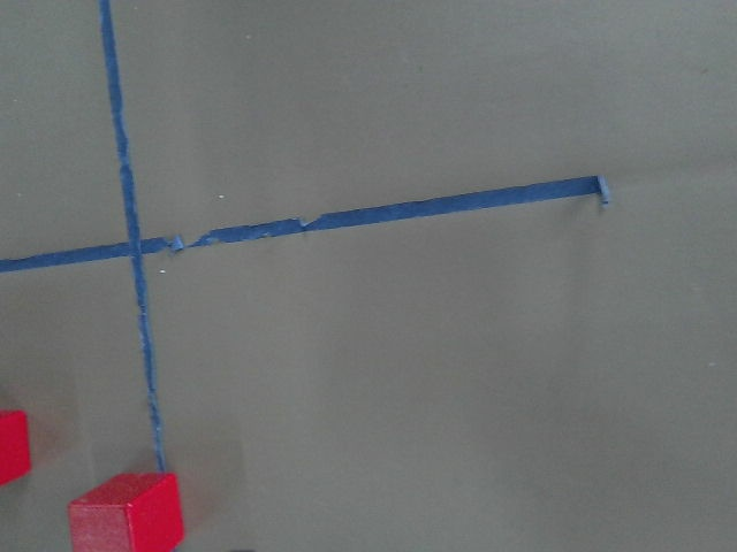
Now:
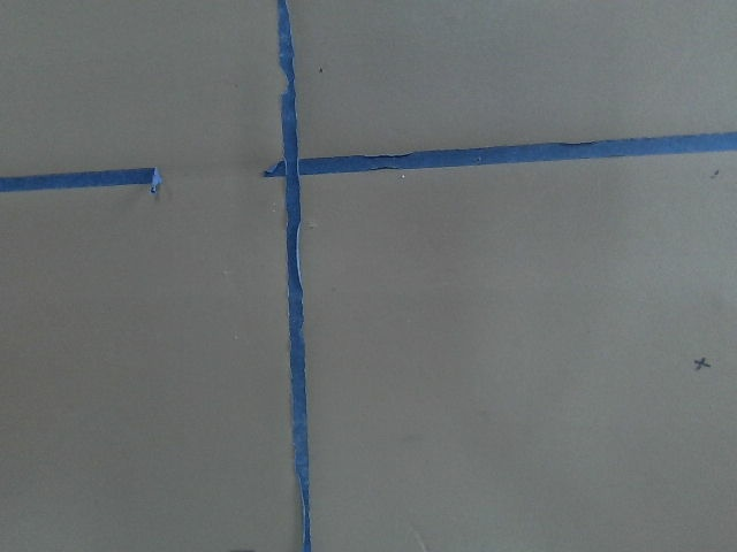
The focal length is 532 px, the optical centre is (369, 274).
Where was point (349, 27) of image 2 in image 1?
out of view
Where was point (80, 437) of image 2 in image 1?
[503, 489]
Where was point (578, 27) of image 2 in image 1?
out of view
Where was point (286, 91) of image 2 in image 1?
out of view
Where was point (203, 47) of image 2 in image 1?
[649, 33]
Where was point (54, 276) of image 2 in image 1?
[465, 308]
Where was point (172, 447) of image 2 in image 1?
[625, 497]
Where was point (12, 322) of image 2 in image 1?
[413, 363]
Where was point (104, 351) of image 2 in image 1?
[532, 389]
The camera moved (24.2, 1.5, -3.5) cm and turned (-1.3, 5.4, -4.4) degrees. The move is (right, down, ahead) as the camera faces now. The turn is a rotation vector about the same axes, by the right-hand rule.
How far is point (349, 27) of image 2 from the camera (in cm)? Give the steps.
In image 1: out of view, so can't triangulate
Estimated depth ≈ 32.4 cm
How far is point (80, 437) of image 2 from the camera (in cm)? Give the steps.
In image 1: (503, 489)
Lens distortion: small
Corrected for the turn = (503, 489) rotated by (1.3, -5.4, 4.4) degrees = (434, 479)
Shift in x = 434 - 80 = 354 px
Pixels from centre = 434 - 369 = 65 px
Depth = (focal length × move right - pixels from centre × move ahead) / shift = (532 × 24.2 - 65 × (-3.5)) / 354 = (12874.4 - (-227.5)) / 354 = 13101.9 / 354 = 37.0 cm
